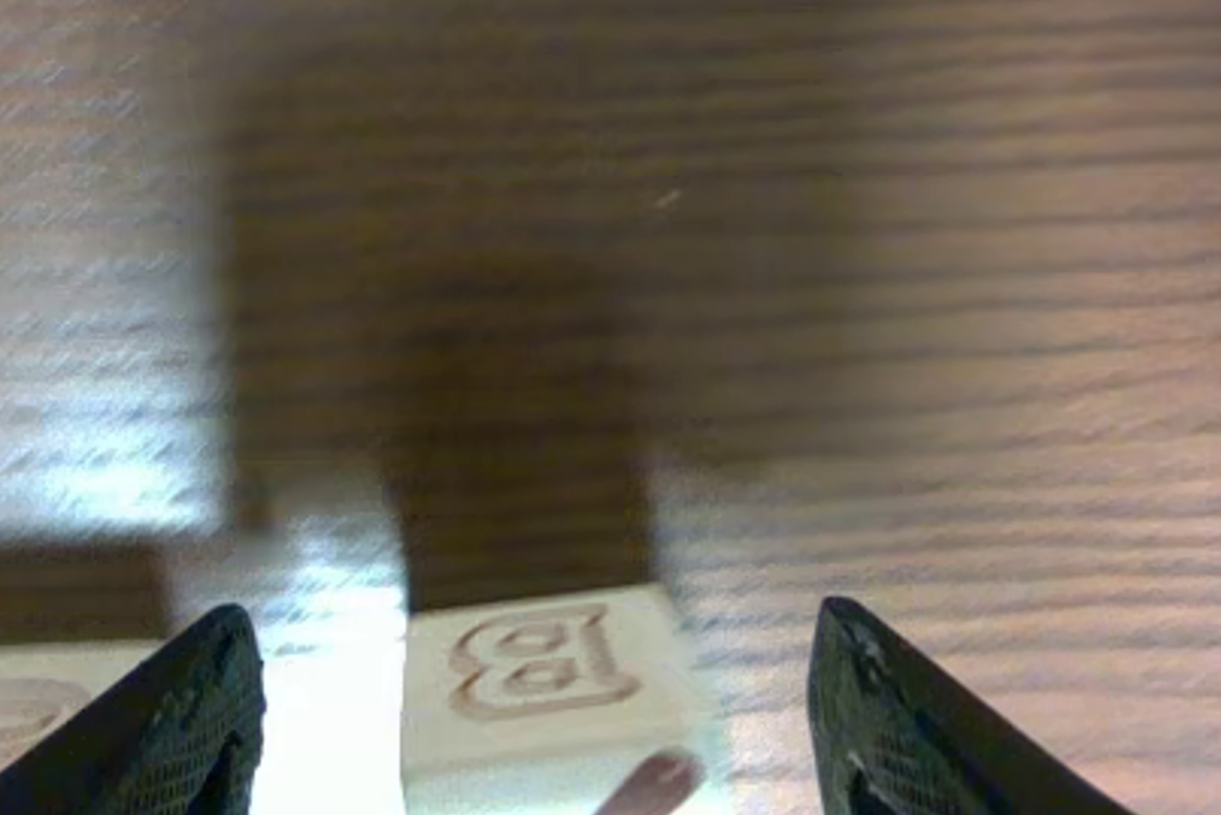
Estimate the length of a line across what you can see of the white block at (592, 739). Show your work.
Physical span ~ 2.9 cm
Edges: (403, 758), (716, 727)
Span in the image = sqrt((716 - 403)**2 + (758 - 727)**2) = 315 px
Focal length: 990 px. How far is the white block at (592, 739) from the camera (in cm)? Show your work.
Depth = focal length * physical span / span in the image = 990 * 2.9 / 315 = 9.1 cm
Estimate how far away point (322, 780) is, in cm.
11.8
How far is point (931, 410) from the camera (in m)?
0.12
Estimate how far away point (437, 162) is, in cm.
10.7
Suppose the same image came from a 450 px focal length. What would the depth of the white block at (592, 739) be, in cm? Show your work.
Depth = focal length * physical span / span in the image = 450 * 2.9 / 315 = 4.1 cm
